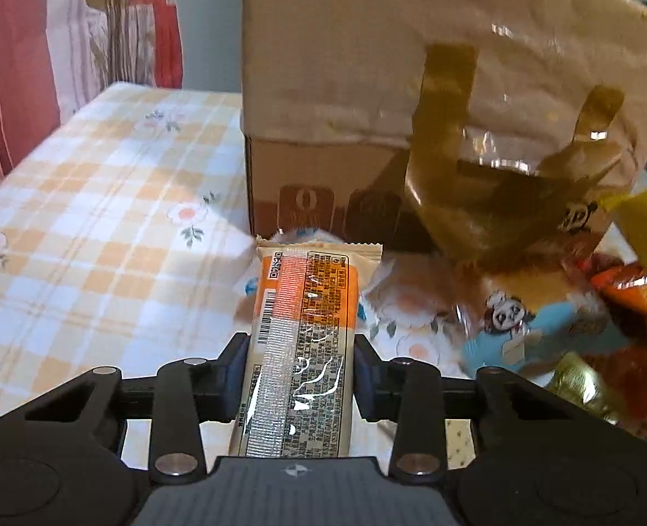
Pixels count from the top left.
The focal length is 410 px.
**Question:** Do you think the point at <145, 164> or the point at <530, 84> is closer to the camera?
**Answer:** The point at <530, 84> is the nearer one.

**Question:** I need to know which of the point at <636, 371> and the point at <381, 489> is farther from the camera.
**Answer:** the point at <636, 371>

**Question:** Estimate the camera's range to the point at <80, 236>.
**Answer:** Somewhere near 269 millimetres.

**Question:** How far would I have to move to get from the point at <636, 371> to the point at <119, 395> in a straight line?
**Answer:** 295 millimetres

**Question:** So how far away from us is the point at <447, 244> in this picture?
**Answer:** It's roughly 233 millimetres from the lens.

